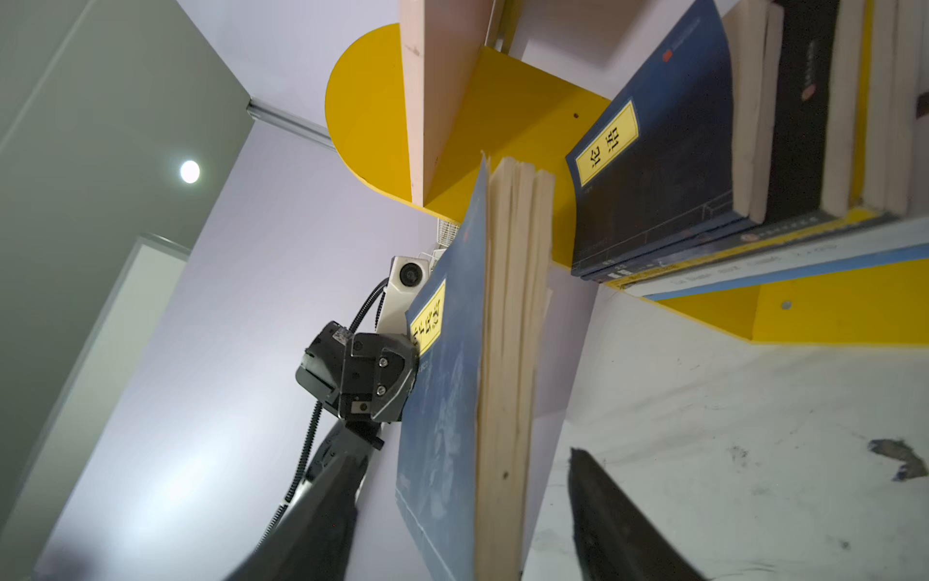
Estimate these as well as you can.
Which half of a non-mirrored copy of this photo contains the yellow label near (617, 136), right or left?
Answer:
right
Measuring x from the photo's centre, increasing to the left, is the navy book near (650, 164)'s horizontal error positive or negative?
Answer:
negative
